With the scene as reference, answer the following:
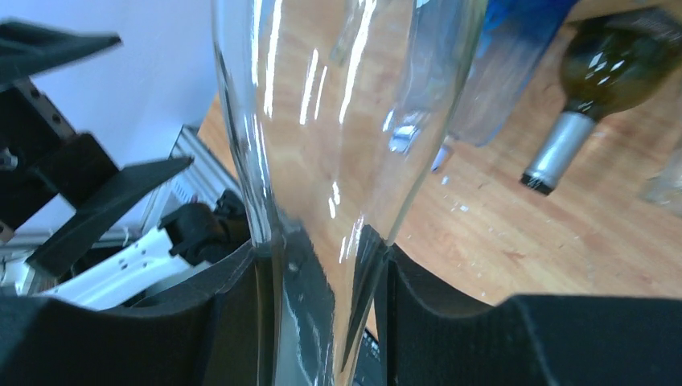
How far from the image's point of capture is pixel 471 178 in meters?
0.411

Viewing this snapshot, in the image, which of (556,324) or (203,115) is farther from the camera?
(203,115)

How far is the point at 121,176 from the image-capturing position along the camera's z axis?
0.273 metres

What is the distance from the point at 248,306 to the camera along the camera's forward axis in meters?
0.100

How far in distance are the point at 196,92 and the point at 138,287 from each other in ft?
1.372

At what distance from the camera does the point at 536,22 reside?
0.800 feet

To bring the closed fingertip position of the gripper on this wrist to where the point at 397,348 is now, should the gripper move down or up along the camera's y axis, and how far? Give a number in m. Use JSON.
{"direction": "down", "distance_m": 0.020}

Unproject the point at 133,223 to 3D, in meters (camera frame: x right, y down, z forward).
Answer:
(-0.485, 0.079, 0.814)

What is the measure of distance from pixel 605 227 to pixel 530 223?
65mm

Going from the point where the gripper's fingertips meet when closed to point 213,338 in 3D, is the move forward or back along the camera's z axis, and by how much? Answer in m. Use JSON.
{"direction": "back", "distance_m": 0.076}

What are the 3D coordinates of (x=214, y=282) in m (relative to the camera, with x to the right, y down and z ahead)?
(-0.031, 0.023, 0.086)

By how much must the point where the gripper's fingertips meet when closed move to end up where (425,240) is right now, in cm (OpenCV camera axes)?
(11.7, 4.4, 29.0)

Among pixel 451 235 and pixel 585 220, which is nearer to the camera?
pixel 585 220

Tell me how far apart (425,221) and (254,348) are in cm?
35.9

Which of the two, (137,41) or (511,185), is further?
(137,41)

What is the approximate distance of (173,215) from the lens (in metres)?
0.501

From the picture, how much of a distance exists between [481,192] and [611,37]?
7.58 inches

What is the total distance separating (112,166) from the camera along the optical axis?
280mm

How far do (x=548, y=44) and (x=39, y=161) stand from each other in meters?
0.370

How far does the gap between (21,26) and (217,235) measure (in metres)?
0.325

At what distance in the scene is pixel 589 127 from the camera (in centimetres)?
28.0

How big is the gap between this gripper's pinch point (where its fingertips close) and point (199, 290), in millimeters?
73

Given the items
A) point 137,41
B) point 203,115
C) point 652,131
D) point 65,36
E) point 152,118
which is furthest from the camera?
point 203,115

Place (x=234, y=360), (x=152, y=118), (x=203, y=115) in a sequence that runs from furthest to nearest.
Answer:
(x=203, y=115) → (x=152, y=118) → (x=234, y=360)

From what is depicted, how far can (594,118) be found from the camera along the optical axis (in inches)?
10.93

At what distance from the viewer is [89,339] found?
0.042 m

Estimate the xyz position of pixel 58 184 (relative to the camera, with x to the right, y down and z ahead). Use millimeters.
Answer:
(-199, -4, 243)
